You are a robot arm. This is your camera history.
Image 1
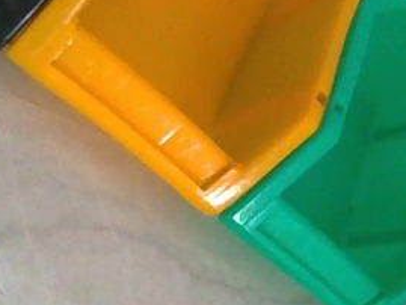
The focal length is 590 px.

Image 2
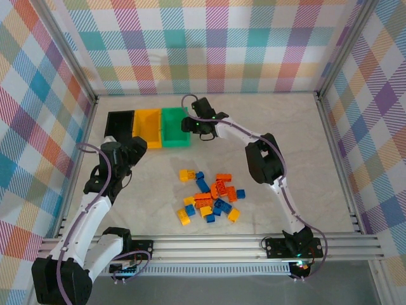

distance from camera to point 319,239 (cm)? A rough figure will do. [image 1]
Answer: 30
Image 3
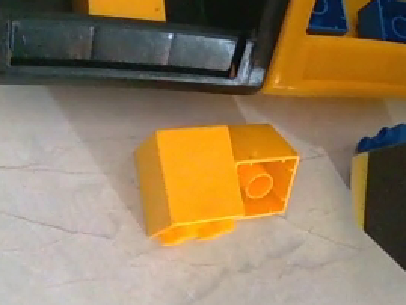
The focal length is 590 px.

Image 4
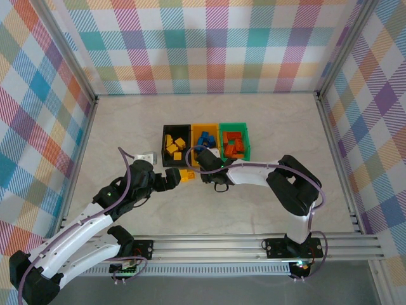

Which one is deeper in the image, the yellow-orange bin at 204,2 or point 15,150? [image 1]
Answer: yellow-orange bin at 204,2
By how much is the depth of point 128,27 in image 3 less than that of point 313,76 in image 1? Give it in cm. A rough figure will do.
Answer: 5
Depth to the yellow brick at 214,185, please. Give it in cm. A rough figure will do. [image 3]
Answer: 24
